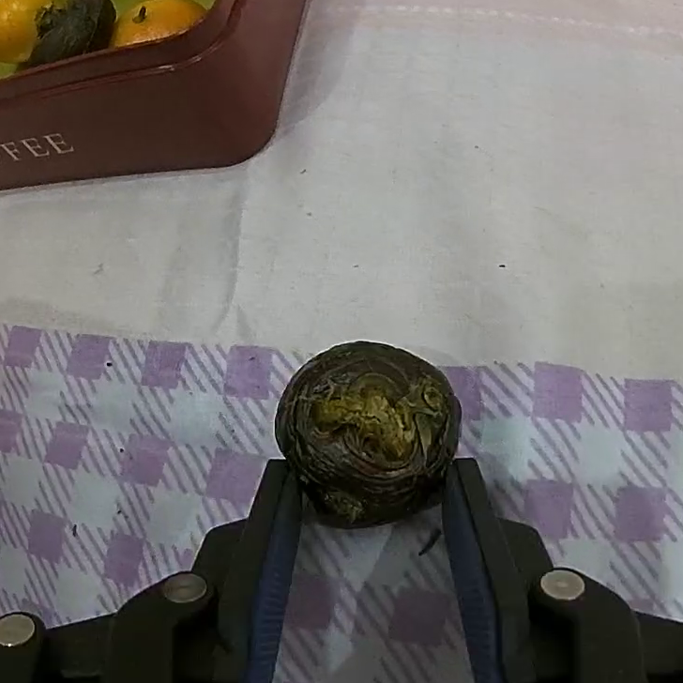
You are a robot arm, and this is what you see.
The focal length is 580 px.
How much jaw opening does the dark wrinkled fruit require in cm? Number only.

3.6

